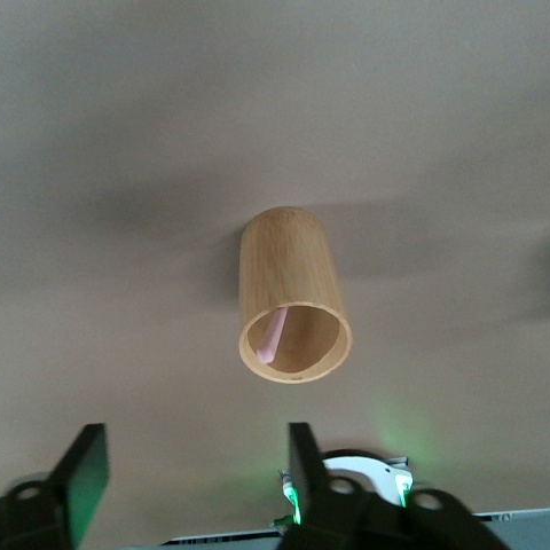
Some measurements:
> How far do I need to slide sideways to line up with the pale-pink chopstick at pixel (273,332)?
About 5.0 cm right.
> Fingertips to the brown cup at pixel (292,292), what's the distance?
Roughly 15.1 cm.
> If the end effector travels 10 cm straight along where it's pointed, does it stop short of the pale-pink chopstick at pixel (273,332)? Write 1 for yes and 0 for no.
1
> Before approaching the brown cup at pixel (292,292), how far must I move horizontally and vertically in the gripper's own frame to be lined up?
The gripper should go 5.6 cm right and 3.4 cm up.
